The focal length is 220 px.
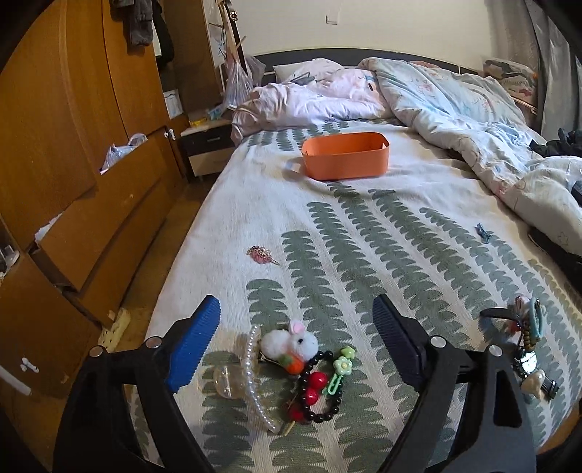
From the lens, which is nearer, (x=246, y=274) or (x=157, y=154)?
(x=246, y=274)

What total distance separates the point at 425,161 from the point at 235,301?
0.56 meters

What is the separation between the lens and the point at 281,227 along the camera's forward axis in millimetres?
372

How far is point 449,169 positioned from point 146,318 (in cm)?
116.9

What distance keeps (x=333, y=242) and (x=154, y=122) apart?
1401mm

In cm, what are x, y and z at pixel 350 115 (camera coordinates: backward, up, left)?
(-82.5, 51.3, -24.6)

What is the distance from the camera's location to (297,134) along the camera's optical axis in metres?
0.78

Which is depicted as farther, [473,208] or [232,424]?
[473,208]

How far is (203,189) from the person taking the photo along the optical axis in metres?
1.52

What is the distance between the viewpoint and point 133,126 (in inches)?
35.92

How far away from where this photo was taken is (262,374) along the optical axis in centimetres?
19.5

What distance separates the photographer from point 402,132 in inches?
28.12

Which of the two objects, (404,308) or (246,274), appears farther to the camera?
(246,274)

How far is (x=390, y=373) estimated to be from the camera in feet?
0.59

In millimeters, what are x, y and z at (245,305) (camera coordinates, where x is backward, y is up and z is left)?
(-263, -83, 57)

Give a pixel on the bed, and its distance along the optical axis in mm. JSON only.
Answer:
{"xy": [364, 255], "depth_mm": 304}

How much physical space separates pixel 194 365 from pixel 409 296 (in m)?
0.25

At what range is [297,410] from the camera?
155 mm
